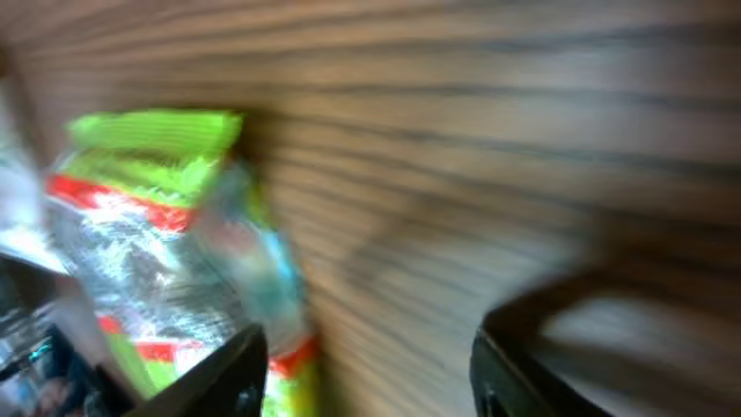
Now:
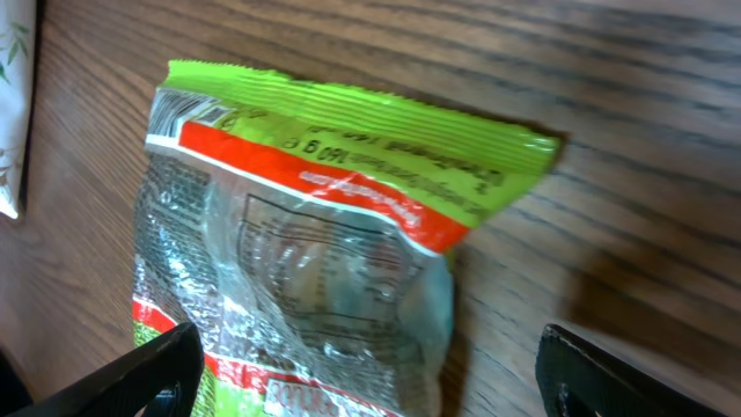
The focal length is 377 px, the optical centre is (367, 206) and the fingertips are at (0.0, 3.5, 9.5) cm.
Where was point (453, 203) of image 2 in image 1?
[161, 191]
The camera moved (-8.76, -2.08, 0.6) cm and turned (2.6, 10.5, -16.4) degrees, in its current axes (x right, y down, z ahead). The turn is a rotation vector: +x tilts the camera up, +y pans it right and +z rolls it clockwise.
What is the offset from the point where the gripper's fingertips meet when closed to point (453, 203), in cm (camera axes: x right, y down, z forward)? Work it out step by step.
In image 1: (161, 191)
Lens distortion: small
Without the rotation = (161, 191) rotated by (-2.6, -10.5, 16.4) degrees = (75, 132)
Shift in x = 75 - 453 = -378 px
Pixels from centre = 75 - 367 = -292 px
Depth = (focal length × move right - pixels from centre × move ahead) / shift = (377 × (-8.76) - (-292) × 0.6) / (-378) = (-3302.52 - (-175.2)) / (-378) = -3127.32 / (-378) = 8.3 cm
Right of the camera = (x - centre x) × depth / focal length = (453 - 367) × 8.3 / 377 = 1.9 cm
Down from the camera = (y - centre y) × depth / focal length = (203 - 206) × 8.3 / 377 = -0.1 cm
Offset = (right, down, depth) - fingertips = (1.9, -0.1, 8.3) - (0.0, 3.5, 9.5) = (1.9, -3.6, -1.2) cm
Between the fingers? no
